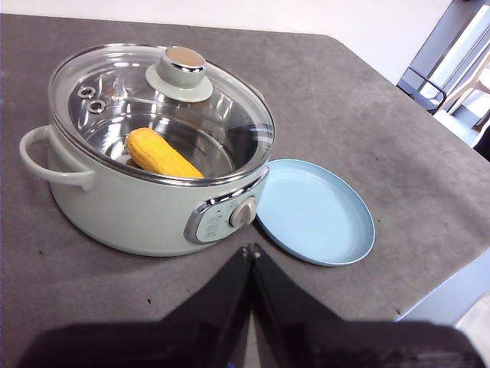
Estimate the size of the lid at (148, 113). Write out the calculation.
Real size ≈ 23.9 cm
Edges: (51, 108), (271, 121)
Size in pixels = √((271 − 51)² + (121 − 108)²) = 220 px
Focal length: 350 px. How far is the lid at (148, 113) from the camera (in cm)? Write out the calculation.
Distance = focal length × real size / size in pixels = 350 × 23.9 / 220 = 38.0 cm
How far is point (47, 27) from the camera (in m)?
0.68
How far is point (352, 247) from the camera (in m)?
0.50
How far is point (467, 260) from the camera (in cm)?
57.9
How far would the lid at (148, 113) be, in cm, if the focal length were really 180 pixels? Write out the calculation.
Distance = focal length × real size / size in pixels = 180 × 23.9 / 220 = 19.6 cm
